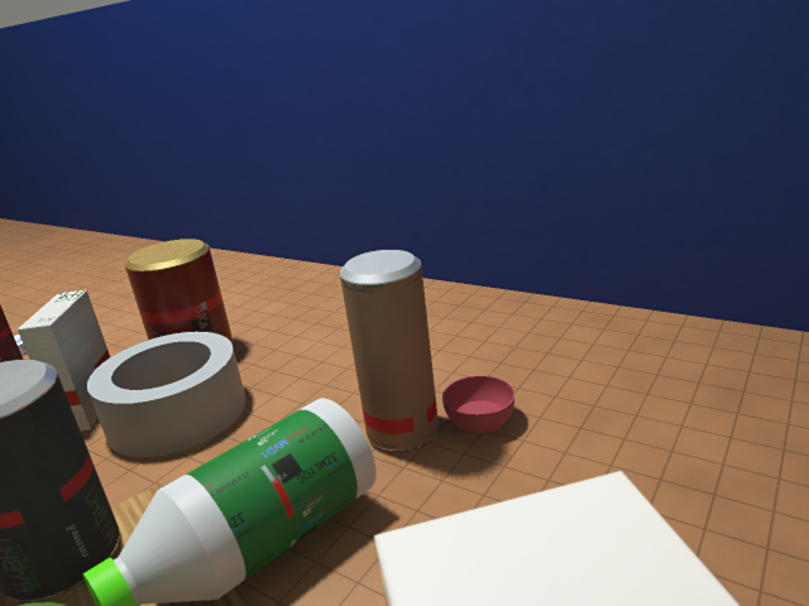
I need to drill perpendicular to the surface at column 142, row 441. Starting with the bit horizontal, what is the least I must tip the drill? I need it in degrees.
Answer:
0 deg.
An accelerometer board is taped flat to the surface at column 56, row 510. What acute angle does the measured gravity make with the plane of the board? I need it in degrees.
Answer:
0 deg.
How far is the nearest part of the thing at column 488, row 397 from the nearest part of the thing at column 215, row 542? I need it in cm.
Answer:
8.1 centimeters.
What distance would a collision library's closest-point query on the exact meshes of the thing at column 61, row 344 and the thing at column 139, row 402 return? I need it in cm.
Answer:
1.3 centimeters.
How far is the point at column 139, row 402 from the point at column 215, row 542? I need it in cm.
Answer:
17.2 centimeters.
